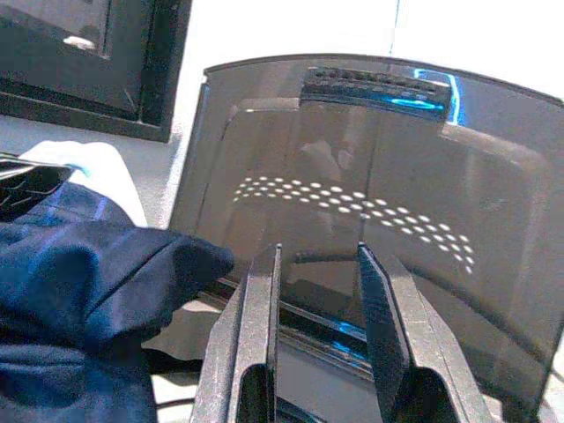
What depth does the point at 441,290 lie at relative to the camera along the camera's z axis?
353 mm

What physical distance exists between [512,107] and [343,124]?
0.506 feet

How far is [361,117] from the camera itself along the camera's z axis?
1.200 feet

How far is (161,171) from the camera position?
0.668 m

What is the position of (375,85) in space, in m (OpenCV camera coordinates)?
(0.094, -0.124, 0.359)

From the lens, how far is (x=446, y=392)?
0.065 metres

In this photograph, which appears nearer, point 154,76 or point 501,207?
point 501,207

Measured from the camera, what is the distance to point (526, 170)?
32.4 centimetres

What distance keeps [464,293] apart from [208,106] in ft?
1.197

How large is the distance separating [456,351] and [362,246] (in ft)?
0.135

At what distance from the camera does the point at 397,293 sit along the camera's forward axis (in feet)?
0.272

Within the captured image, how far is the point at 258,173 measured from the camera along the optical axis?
0.428 m

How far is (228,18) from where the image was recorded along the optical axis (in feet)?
2.010

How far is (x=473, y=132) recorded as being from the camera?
1.095ft

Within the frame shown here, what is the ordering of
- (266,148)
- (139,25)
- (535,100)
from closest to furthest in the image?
(535,100) < (266,148) < (139,25)

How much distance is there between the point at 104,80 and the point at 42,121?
0.424 feet

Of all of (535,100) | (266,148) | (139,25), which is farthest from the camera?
(139,25)

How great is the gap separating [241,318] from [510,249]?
336 millimetres

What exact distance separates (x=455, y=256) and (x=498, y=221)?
5.1cm

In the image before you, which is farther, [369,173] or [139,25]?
[139,25]

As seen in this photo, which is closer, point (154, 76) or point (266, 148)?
point (266, 148)

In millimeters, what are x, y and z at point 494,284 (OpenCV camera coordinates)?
(201, 72, 335)

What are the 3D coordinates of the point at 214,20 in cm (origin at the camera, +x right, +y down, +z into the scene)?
(-11.8, -32.7, 62.1)
